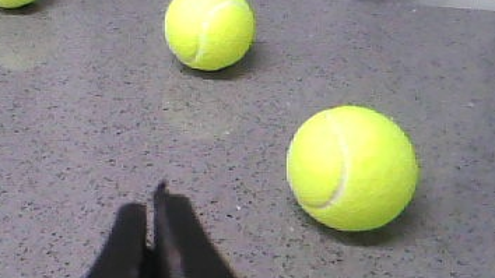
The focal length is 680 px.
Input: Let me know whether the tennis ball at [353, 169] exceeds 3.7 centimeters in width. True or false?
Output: True
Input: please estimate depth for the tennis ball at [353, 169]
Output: Its depth is about 34.2 centimeters.
